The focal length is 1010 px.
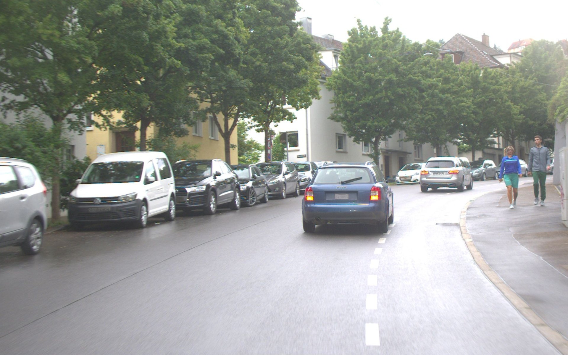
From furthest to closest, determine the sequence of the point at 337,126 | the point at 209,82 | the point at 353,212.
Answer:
the point at 337,126, the point at 209,82, the point at 353,212

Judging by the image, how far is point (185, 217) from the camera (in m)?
26.3

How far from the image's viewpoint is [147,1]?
2433cm

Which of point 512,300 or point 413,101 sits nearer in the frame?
point 512,300

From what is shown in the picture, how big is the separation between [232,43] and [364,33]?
110 feet

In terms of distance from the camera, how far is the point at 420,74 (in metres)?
63.3

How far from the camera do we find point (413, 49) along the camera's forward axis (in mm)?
64599

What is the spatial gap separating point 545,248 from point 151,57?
17992 mm

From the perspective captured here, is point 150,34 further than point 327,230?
Yes

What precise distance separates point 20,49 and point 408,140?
52590 mm

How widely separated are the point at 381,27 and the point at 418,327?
57284 mm

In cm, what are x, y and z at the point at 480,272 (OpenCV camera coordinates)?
(272, 134, 1392)

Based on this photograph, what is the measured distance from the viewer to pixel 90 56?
23.7 m

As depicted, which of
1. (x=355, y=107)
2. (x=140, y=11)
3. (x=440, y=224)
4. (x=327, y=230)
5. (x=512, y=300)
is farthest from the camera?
(x=355, y=107)

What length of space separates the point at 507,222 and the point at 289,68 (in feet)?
64.7

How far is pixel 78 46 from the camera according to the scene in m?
23.5

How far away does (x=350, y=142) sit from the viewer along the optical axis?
229 ft

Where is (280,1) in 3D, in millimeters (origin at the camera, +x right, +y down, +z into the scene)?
(-74, -6888, 40791)

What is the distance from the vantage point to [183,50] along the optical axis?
102 feet

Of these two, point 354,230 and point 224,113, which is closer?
point 354,230

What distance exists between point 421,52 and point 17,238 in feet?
169

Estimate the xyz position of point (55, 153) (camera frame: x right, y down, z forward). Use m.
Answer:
(-5.16, -0.45, 23.03)

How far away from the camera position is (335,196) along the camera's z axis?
19187mm
